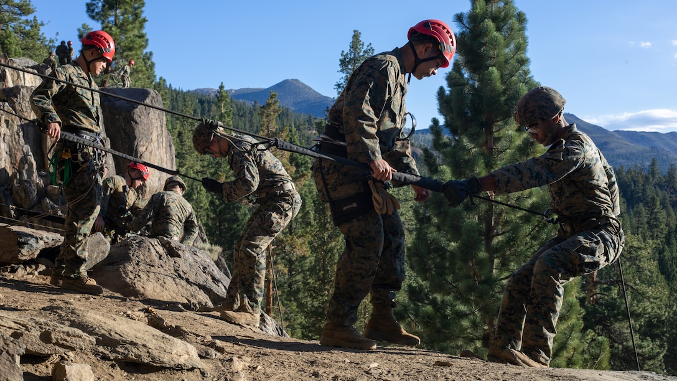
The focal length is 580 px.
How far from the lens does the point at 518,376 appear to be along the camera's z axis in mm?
3721

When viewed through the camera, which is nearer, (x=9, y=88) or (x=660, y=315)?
(x=9, y=88)

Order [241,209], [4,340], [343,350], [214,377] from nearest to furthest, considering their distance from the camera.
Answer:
[4,340], [214,377], [343,350], [241,209]

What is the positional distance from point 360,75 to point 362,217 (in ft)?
3.63

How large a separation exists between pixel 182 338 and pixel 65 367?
5.20ft

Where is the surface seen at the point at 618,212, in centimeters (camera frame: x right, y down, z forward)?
(225, 18, 464)

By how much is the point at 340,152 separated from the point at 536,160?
59.9 inches

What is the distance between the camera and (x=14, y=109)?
1327 centimetres

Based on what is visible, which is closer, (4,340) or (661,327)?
(4,340)

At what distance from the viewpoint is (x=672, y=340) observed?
3672 cm

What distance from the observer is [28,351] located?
288cm

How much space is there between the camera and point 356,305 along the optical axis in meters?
4.60

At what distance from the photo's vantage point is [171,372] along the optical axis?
127 inches

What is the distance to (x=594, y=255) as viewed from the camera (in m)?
4.43

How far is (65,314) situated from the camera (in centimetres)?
366

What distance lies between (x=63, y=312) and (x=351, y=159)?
7.41ft

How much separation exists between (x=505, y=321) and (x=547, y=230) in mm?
10012

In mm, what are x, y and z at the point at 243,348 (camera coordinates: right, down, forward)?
(-701, 1165, 4277)

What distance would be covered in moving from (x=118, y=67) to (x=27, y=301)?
93.7ft

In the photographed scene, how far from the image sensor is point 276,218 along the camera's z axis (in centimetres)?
586

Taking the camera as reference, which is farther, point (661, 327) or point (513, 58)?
point (661, 327)

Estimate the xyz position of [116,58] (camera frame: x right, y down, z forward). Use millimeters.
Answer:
(-11904, -7043, 31000)

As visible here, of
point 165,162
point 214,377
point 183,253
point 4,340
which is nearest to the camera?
point 4,340
